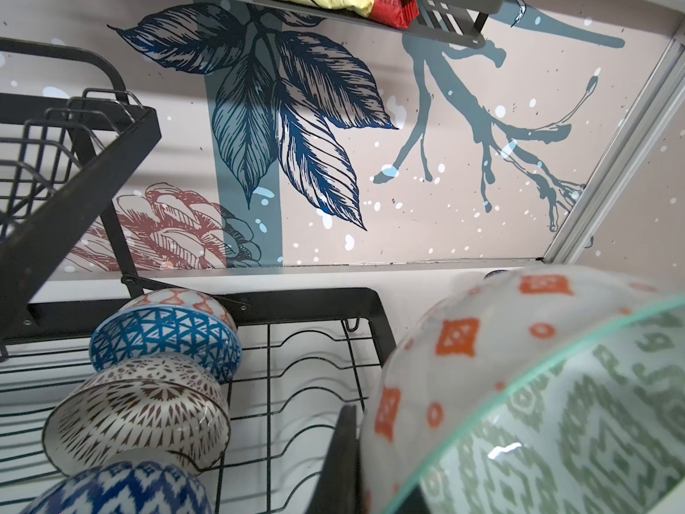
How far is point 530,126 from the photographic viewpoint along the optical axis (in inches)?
17.71

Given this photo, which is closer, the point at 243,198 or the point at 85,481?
the point at 85,481

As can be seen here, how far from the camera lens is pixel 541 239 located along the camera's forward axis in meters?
0.59

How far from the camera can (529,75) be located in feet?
1.33

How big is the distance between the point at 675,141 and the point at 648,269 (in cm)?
18.9

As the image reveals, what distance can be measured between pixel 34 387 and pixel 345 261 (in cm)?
39.2

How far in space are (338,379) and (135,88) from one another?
1.259 feet

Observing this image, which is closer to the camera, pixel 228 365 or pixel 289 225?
pixel 228 365

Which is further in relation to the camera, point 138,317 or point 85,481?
point 138,317

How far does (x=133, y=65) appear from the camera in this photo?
1.117 ft

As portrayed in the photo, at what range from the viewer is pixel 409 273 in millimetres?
508

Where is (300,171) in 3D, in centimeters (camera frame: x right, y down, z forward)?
(-6.0, -11.8, 44.0)

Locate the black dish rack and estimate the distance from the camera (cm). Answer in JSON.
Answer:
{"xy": [368, 302], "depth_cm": 37.2}

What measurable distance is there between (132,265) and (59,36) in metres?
0.24

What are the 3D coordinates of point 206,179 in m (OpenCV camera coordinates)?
(-0.186, -0.101, 0.424)

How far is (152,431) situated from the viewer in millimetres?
271

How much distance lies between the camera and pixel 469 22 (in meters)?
0.24

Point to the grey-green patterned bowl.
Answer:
(583, 402)

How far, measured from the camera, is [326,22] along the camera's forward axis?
1.122ft
